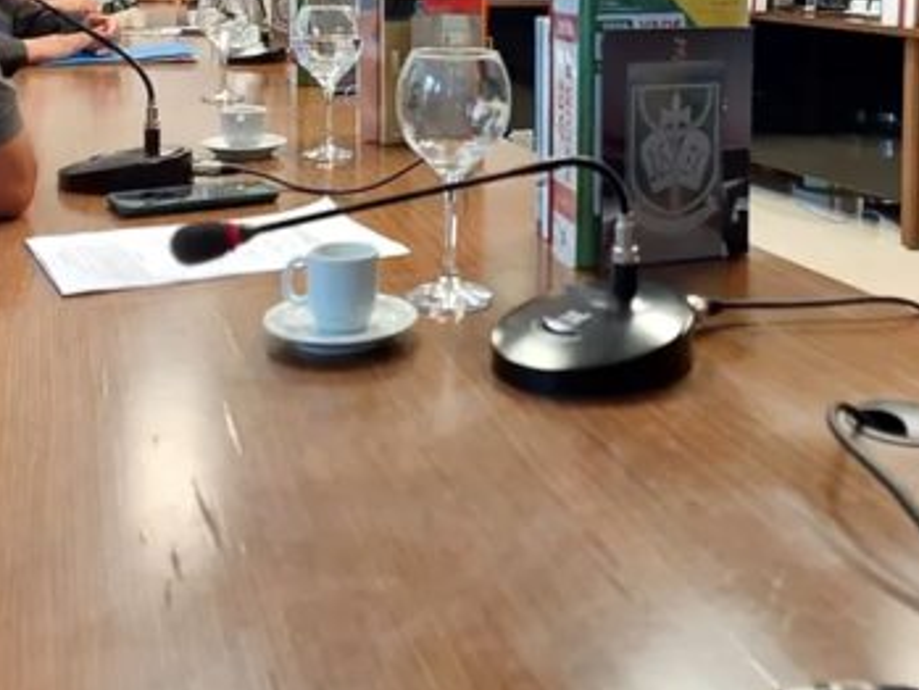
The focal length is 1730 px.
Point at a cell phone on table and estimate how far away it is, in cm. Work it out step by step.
Pixel: (190, 198)
Edge pixels: (109, 204), (277, 190)
Size in pixels = √((277 − 109)² + (204 − 190)²) = 169 px
Real size ≈ 15.8 cm
Distance from the camera = focal length × real size / size in pixels = 1730 × 15.8 / 169 = 161.7 cm
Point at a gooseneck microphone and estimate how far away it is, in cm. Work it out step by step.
Pixel: (551, 325)
Edge pixels: (188, 225), (688, 341)
Size in pixels = √((688 − 188)² + (341 − 225)²) = 513 px
Real size ≈ 34.2 cm
Distance from the camera = focal length × real size / size in pixels = 1730 × 34.2 / 513 = 115.3 cm
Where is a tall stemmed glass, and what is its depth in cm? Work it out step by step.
Pixel: (451, 148)
Edge pixels: (448, 317), (454, 48)
Size in pixels = √((454 − 448)² + (317 − 48)²) = 269 px
Real size ≈ 21.0 cm
Distance from the camera = focal length × real size / size in pixels = 1730 × 21.0 / 269 = 135.1 cm
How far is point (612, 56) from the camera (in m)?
1.335
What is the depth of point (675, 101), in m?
1.355
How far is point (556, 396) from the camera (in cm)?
112.5
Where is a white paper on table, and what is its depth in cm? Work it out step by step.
Pixel: (167, 269)
Edge pixels: (40, 267), (406, 246)
Size in pixels = √((406 − 40)² + (267 − 246)²) = 367 px
Real size ≈ 30.3 cm
Distance from the camera = focal length × real size / size in pixels = 1730 × 30.3 / 367 = 142.8 cm
